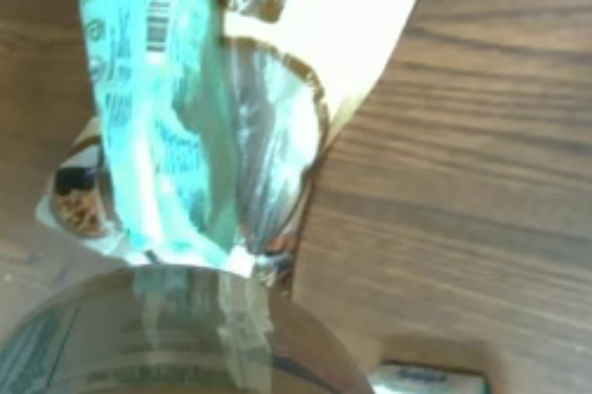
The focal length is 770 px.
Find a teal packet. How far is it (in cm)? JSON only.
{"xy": [163, 100], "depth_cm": 30.5}
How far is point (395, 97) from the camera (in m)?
0.301
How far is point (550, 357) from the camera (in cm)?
29.2
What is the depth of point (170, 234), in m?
0.327
